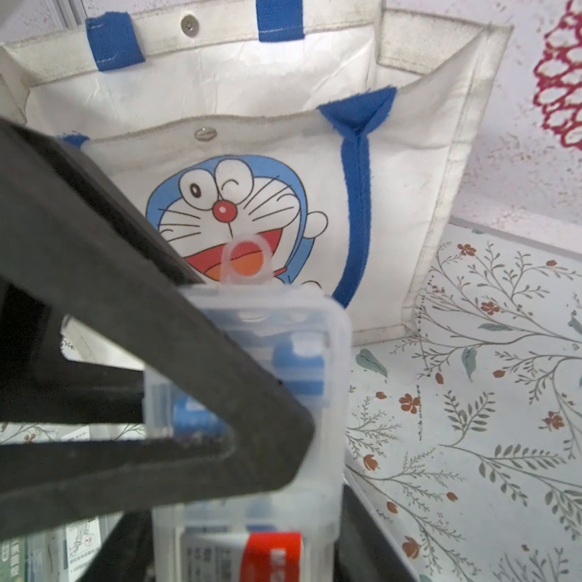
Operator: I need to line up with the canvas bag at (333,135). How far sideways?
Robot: 1.9 inches to the right
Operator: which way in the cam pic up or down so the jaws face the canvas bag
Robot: up
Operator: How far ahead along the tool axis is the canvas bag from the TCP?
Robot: around 6.4 inches
